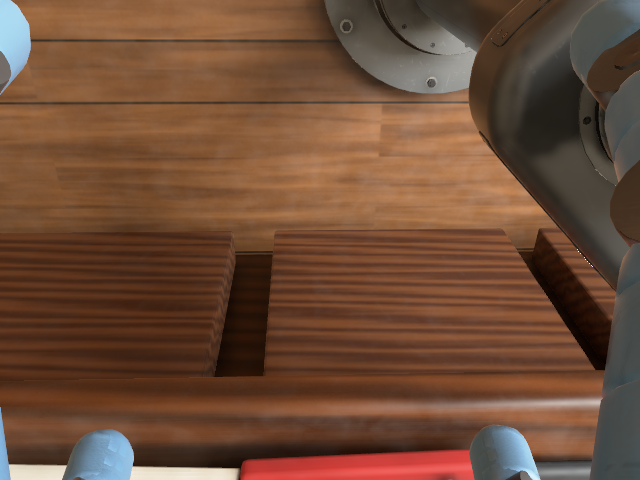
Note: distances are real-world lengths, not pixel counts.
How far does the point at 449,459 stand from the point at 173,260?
628 millimetres

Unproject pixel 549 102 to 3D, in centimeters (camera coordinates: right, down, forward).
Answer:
(15.3, -9.2, 36.2)

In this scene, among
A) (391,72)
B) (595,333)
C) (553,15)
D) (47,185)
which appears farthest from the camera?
(47,185)

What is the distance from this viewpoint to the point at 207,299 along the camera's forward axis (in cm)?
91.0

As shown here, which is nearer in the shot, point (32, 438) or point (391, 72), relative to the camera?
point (32, 438)

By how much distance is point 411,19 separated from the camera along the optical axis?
3.266 ft

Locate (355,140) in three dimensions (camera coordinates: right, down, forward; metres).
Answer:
(0.082, -0.230, 1.257)

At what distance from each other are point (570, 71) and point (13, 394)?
631 millimetres

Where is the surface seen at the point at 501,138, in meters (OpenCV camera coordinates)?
(0.126, -0.071, 0.378)

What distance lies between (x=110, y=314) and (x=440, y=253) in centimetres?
60.0

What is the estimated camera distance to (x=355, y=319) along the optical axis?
0.867 m

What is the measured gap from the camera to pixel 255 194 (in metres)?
1.319

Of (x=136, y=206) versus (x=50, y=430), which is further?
(x=136, y=206)

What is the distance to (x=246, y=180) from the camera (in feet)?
4.262

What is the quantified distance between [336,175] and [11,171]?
2.496 feet

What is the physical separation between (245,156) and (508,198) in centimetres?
65.3

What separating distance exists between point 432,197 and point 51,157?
905 millimetres

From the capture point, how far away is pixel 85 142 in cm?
123.8

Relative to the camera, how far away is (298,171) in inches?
50.85

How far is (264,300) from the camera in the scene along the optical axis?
3.416 ft

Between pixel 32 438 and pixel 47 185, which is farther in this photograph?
pixel 47 185

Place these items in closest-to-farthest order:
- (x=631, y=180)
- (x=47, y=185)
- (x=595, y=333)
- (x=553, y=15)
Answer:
(x=631, y=180), (x=553, y=15), (x=595, y=333), (x=47, y=185)

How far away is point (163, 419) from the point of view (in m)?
0.594
